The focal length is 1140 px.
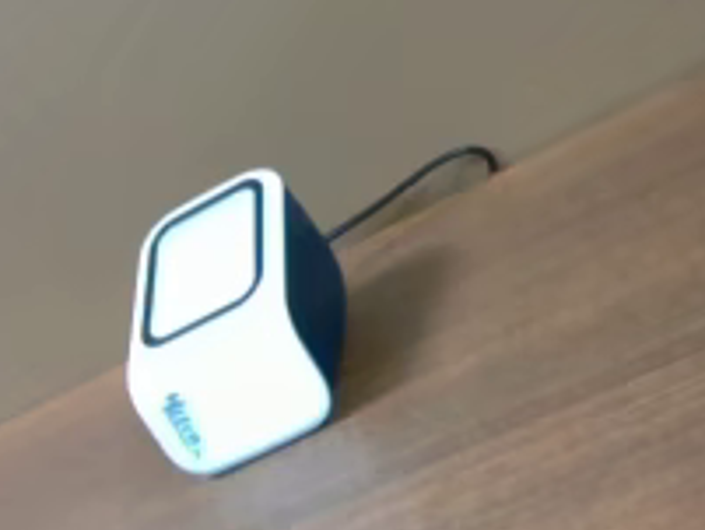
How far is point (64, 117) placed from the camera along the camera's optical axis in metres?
0.661

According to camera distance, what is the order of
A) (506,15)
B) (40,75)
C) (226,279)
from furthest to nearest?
(40,75), (506,15), (226,279)

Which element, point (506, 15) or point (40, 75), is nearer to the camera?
point (506, 15)

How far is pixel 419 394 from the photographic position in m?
0.505

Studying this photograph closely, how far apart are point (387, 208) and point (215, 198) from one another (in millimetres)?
117

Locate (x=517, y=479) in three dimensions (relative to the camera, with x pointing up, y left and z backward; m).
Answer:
(-0.077, -0.061, -0.418)

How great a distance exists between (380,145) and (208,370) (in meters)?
0.184

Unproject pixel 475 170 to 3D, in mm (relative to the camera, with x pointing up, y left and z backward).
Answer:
(54, -72, -647)

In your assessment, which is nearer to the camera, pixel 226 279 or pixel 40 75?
pixel 226 279

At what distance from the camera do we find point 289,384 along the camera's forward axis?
0.521m

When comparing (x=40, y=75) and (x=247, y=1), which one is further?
(x=40, y=75)

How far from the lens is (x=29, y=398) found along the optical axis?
0.779 meters

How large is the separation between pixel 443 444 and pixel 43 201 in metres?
0.333

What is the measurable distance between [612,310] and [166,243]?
0.239 meters

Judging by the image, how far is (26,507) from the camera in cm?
66.3

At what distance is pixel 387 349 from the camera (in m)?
0.553

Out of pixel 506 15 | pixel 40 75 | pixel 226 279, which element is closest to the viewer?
pixel 226 279

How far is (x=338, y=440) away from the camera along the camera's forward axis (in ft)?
1.683

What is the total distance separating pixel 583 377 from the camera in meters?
0.440

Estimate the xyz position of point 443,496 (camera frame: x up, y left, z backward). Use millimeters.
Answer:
(-86, -36, -438)

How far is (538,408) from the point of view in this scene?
44.1 centimetres

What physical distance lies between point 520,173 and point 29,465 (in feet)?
1.093

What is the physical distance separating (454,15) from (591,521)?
311mm
